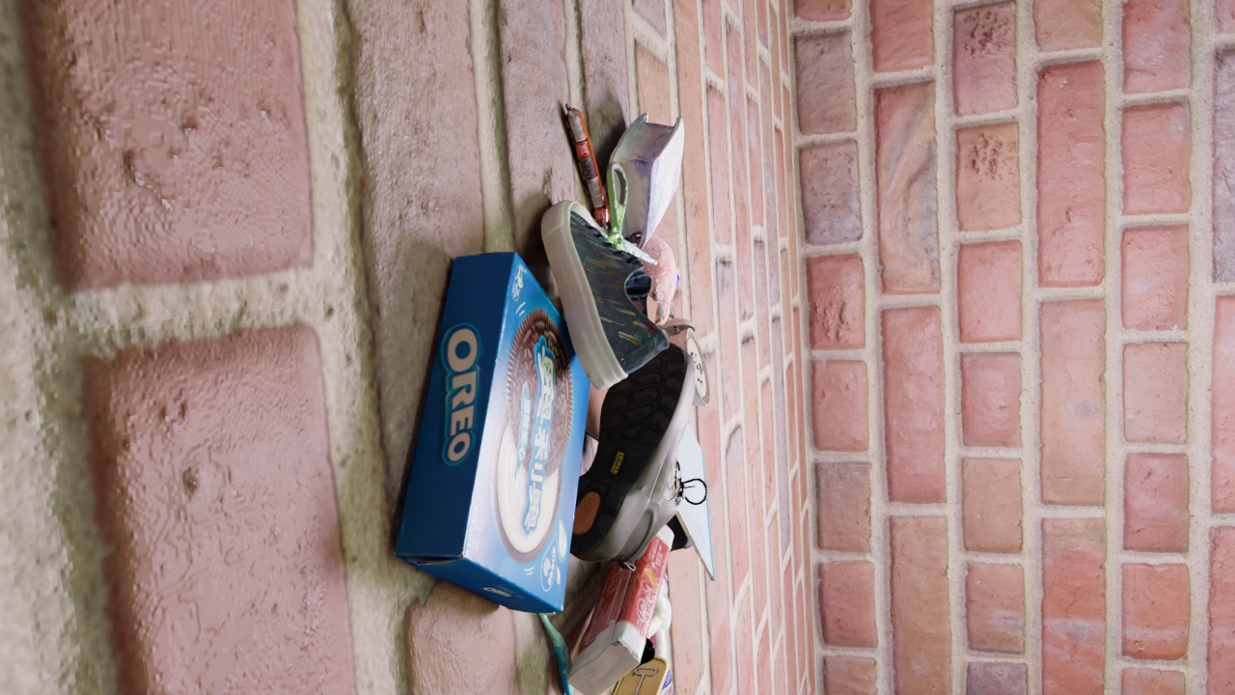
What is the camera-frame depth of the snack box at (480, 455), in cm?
70.4
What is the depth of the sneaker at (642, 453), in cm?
91.2
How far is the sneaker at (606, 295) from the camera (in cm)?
80.5
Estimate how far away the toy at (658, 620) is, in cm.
111.9
